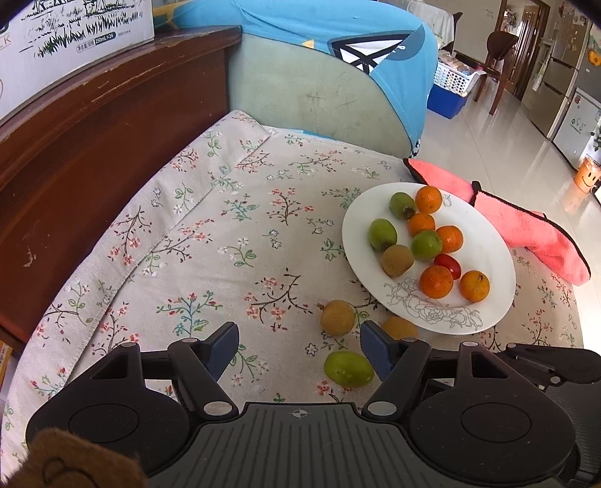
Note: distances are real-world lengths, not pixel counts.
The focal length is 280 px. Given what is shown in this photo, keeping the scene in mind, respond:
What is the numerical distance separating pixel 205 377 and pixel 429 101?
188.6 cm

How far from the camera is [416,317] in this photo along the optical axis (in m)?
0.216

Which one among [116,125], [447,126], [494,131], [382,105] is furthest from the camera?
[494,131]

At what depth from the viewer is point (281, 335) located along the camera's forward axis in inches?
8.48

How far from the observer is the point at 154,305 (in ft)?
0.724

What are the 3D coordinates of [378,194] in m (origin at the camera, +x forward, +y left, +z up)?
(0.314, -0.091, 0.077)

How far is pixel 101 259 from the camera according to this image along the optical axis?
0.671ft

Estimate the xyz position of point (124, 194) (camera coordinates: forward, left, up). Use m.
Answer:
(0.244, 0.183, 0.068)

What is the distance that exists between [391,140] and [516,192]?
1.082m

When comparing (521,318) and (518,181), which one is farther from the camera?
(518,181)

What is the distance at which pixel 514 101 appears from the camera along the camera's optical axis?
2582 millimetres

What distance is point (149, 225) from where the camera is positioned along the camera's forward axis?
25.0cm

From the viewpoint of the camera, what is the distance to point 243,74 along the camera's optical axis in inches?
14.69

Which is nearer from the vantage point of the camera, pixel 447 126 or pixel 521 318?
pixel 521 318

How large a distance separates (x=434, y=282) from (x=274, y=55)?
0.379 meters

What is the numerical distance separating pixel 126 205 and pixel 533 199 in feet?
5.098

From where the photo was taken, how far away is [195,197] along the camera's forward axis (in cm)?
30.1

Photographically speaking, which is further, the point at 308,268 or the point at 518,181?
the point at 518,181

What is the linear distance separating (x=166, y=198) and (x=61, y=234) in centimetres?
12.3

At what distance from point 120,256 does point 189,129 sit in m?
0.200

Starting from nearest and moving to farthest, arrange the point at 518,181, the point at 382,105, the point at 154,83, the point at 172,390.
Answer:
the point at 172,390, the point at 154,83, the point at 382,105, the point at 518,181

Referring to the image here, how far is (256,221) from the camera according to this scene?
28.8cm

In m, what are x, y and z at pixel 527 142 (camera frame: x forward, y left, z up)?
(1.545, -1.815, 0.940)
